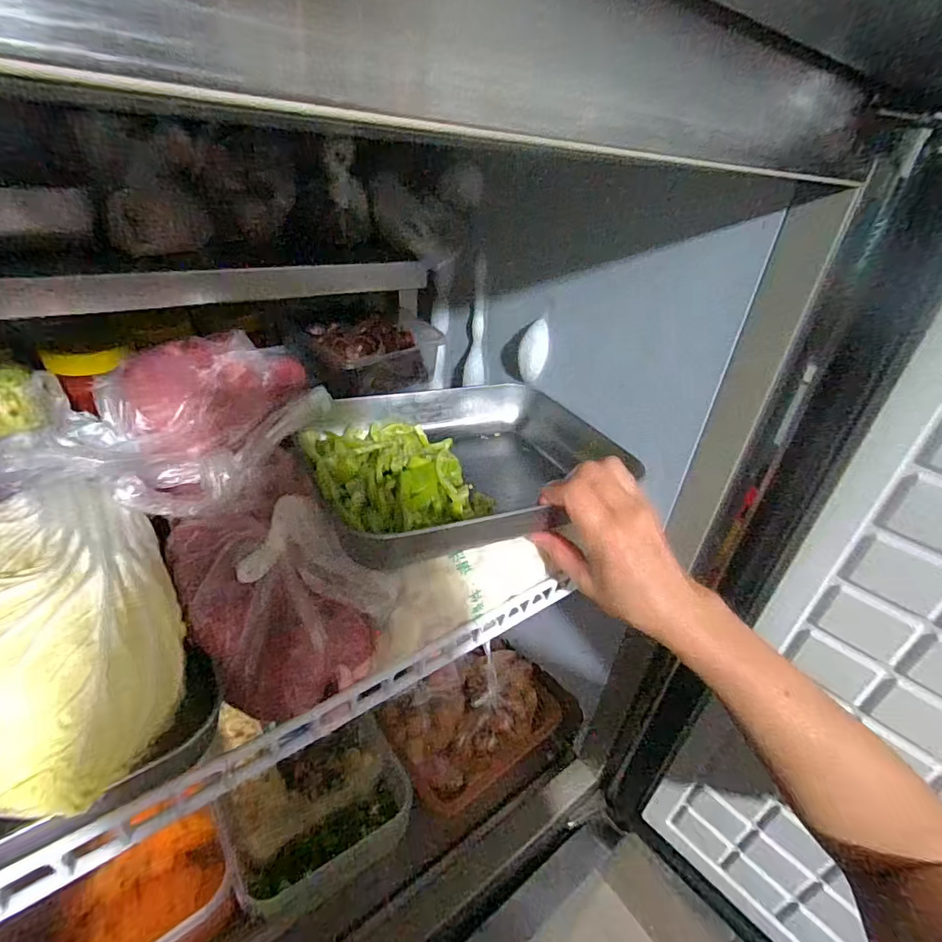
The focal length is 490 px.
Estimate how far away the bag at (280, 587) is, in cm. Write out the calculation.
Opposite edges: (174, 521), (307, 711)
True size ≈ 14.9 cm
Size in the image = √((307 - 174)² + (711 - 521)²) = 232 px
Depth = focal length × true size / size in the image = 490 × 14.9 / 232 = 31.5 cm
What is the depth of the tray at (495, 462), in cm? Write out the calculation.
Opposite edges: (328, 514), (636, 457)
True size ≈ 26.7 cm
Size in the image = √((636 - 328)² + (514 - 457)²) = 313 px
Depth = focal length × true size / size in the image = 490 × 26.7 / 313 = 41.8 cm
